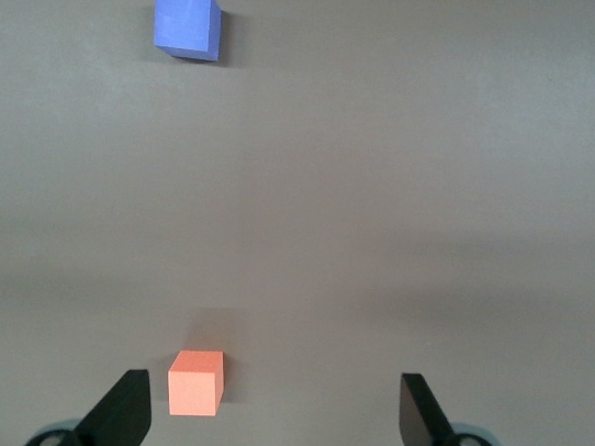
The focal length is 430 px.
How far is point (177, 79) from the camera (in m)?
0.53
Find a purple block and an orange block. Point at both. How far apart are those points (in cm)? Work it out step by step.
Purple block: pixel (186, 22), depth ≈ 45.5 cm
Orange block: pixel (195, 382), depth ≈ 54.6 cm
Gap across the image ≈ 42.1 cm
Depth gap = 54.6 - 45.5 = 9.1 cm
Distance = √(gap across the image² + depth gap²) = √(42.1² + 9.1²) = 43.1 cm
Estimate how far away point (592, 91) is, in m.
0.54
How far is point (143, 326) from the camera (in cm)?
59.0
